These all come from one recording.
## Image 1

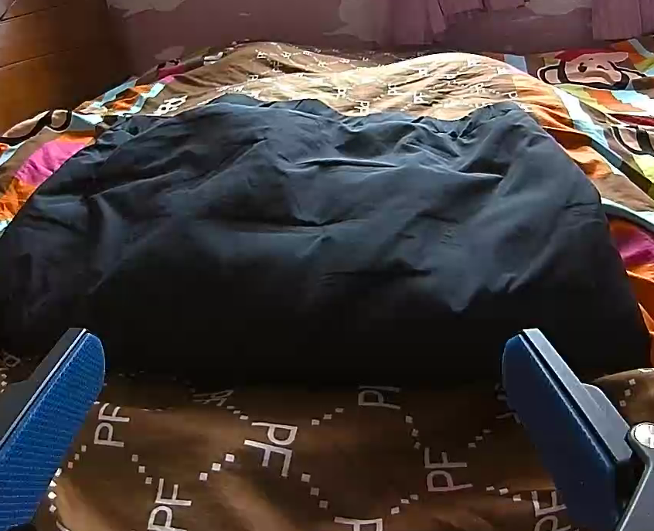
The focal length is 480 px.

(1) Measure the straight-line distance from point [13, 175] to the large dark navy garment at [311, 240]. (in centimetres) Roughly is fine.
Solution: 73
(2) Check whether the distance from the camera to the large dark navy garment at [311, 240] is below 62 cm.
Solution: Yep.
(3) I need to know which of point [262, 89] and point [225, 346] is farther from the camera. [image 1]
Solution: point [262, 89]
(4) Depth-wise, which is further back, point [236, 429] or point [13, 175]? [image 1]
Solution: point [13, 175]
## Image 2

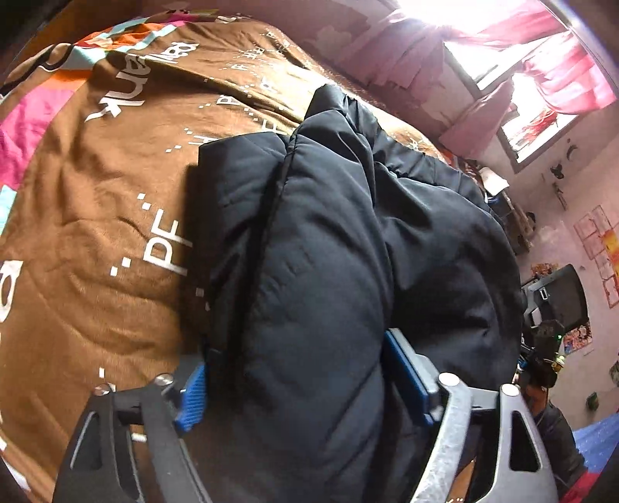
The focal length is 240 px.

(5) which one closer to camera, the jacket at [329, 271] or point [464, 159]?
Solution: jacket at [329, 271]
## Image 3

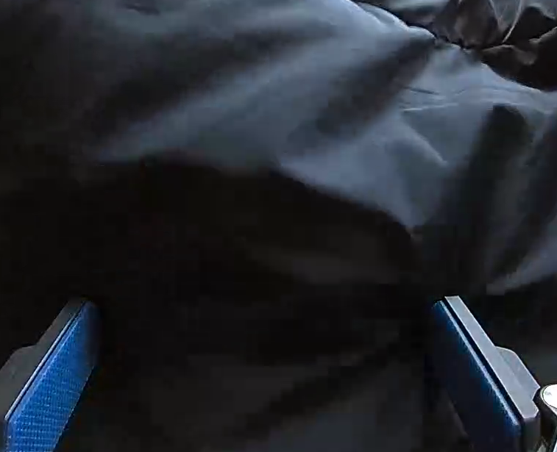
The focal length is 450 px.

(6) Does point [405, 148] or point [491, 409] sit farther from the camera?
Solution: point [405, 148]
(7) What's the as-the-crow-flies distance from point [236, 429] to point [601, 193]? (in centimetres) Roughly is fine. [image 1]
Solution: 44
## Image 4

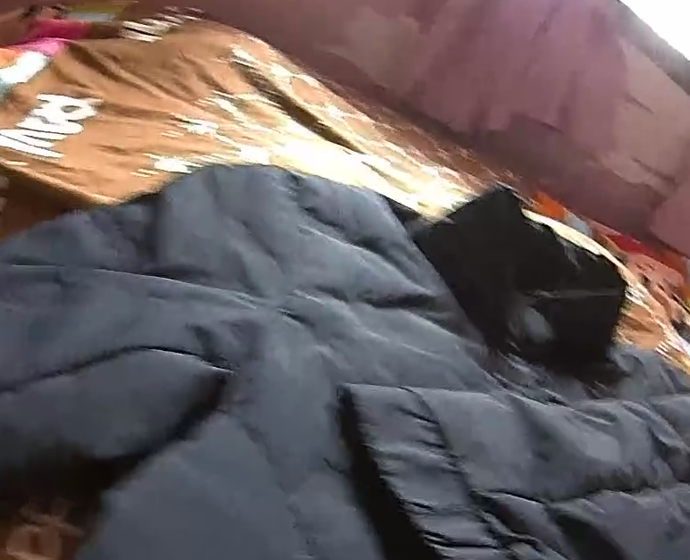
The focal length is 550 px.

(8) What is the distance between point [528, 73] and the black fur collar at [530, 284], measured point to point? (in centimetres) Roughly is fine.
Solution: 74
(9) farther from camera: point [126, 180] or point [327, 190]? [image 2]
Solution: point [126, 180]
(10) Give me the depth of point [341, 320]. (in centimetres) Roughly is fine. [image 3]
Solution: 11
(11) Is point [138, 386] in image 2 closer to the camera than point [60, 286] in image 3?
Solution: Yep.
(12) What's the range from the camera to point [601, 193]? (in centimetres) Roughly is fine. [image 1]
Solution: 46
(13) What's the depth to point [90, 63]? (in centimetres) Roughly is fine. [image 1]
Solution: 141
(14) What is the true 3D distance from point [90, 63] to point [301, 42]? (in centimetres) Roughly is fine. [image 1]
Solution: 76
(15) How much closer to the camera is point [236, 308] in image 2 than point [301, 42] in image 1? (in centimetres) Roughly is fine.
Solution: 142
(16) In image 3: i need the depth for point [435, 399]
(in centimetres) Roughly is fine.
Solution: 10
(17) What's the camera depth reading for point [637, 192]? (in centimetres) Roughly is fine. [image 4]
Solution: 127
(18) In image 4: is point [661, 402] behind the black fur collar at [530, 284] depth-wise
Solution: Nope.
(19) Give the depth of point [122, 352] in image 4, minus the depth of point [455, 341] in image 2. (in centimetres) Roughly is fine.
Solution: 9
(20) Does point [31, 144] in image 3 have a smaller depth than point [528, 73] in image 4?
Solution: Yep.
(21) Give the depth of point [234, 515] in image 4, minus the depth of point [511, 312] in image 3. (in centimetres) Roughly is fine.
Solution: 7
